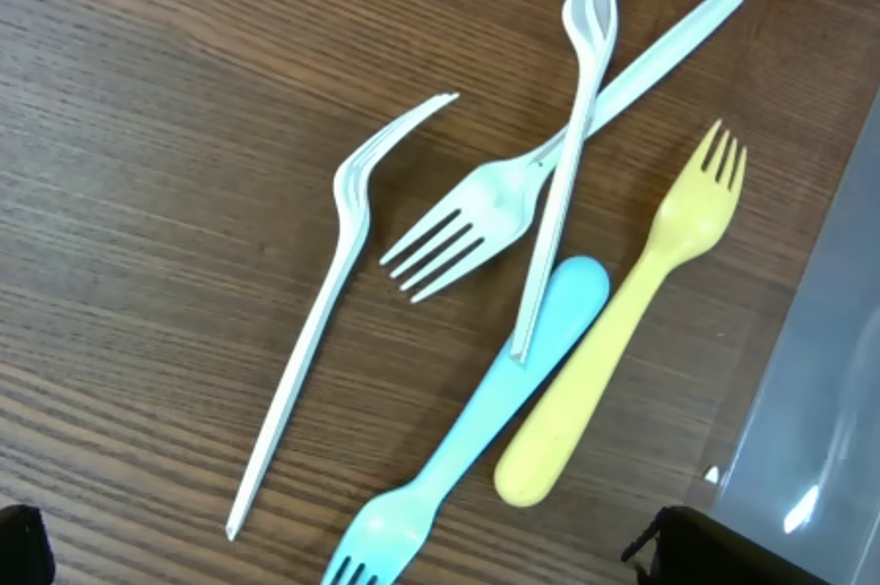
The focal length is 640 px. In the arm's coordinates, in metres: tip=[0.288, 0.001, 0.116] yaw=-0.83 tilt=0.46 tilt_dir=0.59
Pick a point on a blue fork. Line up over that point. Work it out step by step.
Blue fork: at (462, 448)
Spot straight below the gripper: (325, 405)
Error right in the image ~ 0.047 m
Error up in the image ~ -0.015 m
Image right, in the arm's axes = (cos(yaw), sin(yaw)) = (cos(-0.83), sin(-0.83)) = (0.675, -0.738)
Image up, in the arm's axes = (-sin(yaw), cos(yaw)) = (0.738, 0.675)
Move = error right * image right + error up * image up = 0.047 * (0.675, -0.738) + (-0.015) * (0.738, 0.675) = (0.021, -0.045) m
New position = tip + move = (0.288, 0.001) + (0.021, -0.045) = (0.309, -0.044) m
Distance to move = sqrt(0.021**2 + (-0.045)**2) = 0.050 m
Lined up already (within 0.02 m)? 0.050 >= 0.02, so no
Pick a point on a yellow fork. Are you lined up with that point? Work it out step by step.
Yellow fork: at (629, 330)
Spot straight below the gripper: (325, 405)
Error right in the image ~ 0.110 m
Error up in the image ~ 0.027 m
Image right, in the arm's axes = (cos(yaw), sin(yaw)) = (cos(-0.83), sin(-0.83)) = (0.675, -0.738)
Image up, in the arm's axes = (-sin(yaw), cos(yaw)) = (0.738, 0.675)
Move = error right * image right + error up * image up = 0.110 * (0.675, -0.738) + 0.027 * (0.738, 0.675) = (0.094, -0.063) m
New position = tip + move = (0.288, 0.001) + (0.094, -0.063) = (0.382, -0.062) m
Distance to move = sqrt(0.094**2 + (-0.063)**2) = 0.113 m
Lined up (within 0.02 m)? 0.113 >= 0.02, so no
